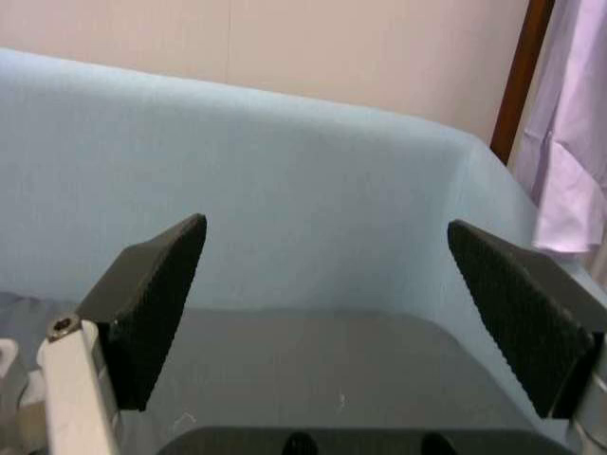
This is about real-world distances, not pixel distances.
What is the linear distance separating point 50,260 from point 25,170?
147mm

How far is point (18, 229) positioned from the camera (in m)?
0.603

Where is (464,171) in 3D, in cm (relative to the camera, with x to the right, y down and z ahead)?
(38.7, -10.3, 72.4)

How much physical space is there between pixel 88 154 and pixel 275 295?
44.9cm

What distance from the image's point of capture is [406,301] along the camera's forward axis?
0.817 meters

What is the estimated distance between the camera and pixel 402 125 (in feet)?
2.264

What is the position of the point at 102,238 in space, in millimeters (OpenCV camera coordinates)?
(-419, 15, 646)

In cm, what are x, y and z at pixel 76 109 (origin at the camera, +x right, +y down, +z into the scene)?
(-41.5, -16.6, 56.3)

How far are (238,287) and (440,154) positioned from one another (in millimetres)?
533

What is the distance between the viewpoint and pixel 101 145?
1.927ft

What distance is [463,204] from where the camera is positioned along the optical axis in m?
0.712

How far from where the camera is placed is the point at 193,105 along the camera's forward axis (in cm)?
59.7

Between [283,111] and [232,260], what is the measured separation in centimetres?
27.7

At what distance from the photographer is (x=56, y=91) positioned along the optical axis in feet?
1.806

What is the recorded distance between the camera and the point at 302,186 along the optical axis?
0.685m

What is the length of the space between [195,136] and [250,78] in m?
0.200

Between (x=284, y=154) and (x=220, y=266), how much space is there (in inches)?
9.59

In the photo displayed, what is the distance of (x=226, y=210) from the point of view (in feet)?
2.222
